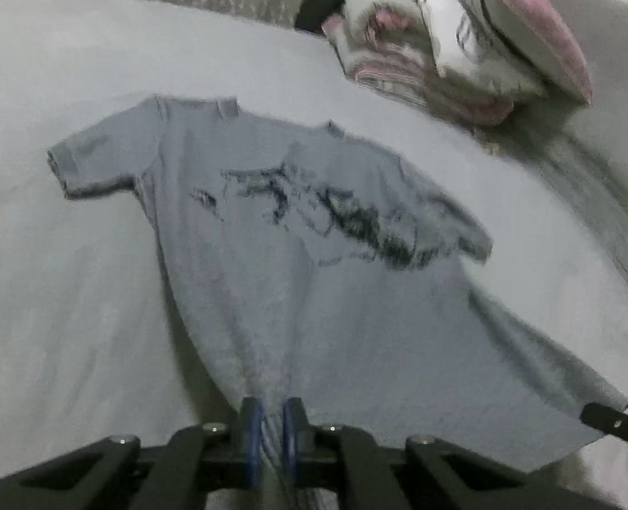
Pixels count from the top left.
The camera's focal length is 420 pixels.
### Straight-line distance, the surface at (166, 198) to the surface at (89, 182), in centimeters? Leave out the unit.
6.7

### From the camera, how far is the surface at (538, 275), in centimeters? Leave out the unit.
51.8

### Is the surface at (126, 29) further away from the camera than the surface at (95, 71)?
yes

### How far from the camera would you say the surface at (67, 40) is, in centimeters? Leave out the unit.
61.6

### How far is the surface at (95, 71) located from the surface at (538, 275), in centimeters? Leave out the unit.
67.7

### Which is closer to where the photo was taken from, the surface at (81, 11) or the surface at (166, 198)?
surface at (166, 198)

